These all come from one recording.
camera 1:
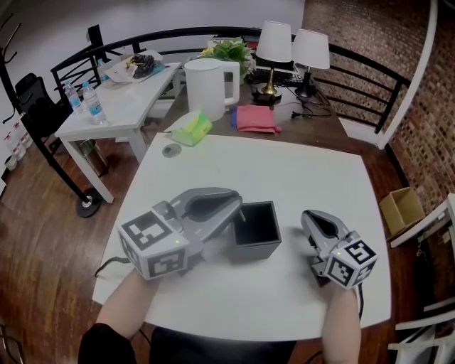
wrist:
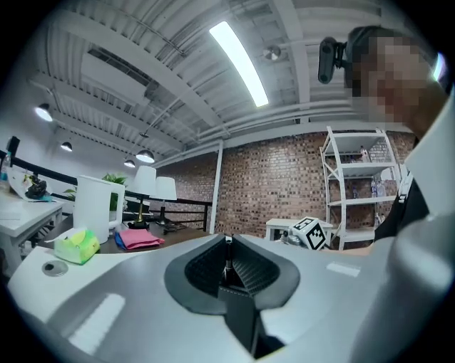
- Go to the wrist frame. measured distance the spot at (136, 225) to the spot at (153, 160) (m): 3.02
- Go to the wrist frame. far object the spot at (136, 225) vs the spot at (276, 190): spot at (276, 190)
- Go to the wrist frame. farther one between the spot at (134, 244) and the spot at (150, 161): spot at (150, 161)
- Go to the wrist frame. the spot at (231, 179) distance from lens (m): 2.56
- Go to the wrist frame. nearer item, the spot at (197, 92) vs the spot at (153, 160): spot at (197, 92)
